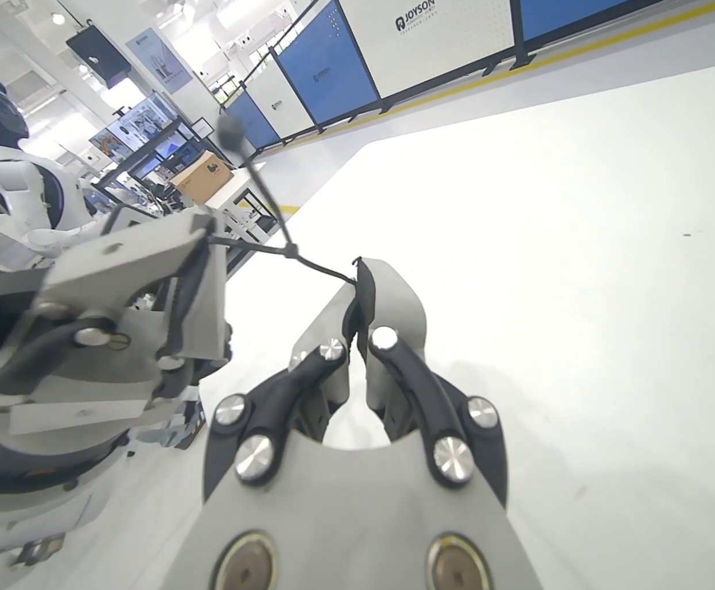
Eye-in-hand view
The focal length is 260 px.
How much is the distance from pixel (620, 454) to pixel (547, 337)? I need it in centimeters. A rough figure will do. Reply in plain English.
The real-world distance between pixel (620, 454) and pixel (547, 337) is approximately 7 cm.

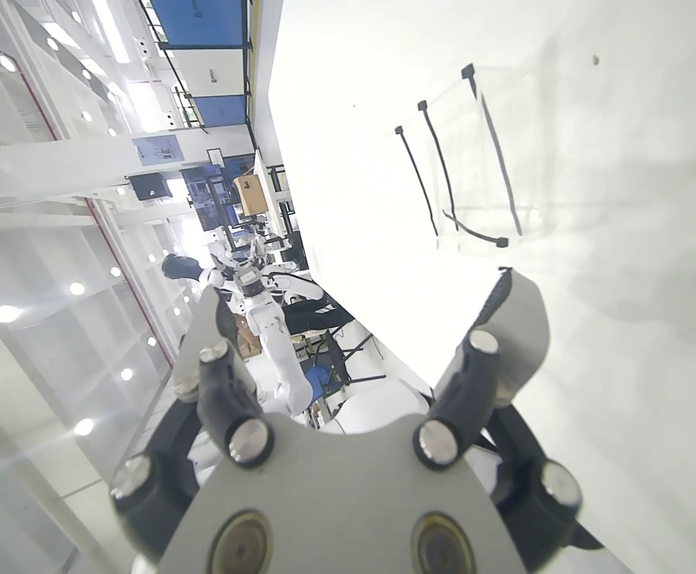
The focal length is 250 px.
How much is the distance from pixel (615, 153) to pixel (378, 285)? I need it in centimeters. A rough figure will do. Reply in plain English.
The real-world distance between pixel (615, 153) and pixel (378, 285) is approximately 33 cm.

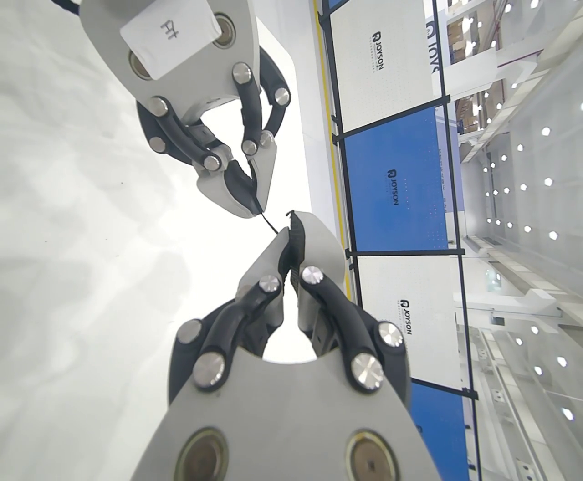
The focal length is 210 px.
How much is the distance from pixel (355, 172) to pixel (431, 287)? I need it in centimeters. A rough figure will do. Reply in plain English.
The real-world distance between pixel (355, 172) and pixel (431, 287) is approximately 118 cm.

